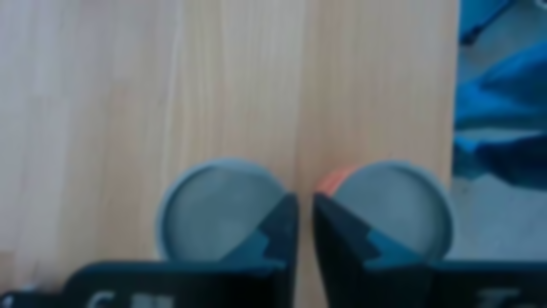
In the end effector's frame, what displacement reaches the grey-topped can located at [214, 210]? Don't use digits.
left four centimetres, down two centimetres, forward two centimetres

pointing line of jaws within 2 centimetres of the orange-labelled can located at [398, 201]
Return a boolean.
false

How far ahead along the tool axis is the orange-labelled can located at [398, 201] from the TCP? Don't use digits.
two centimetres

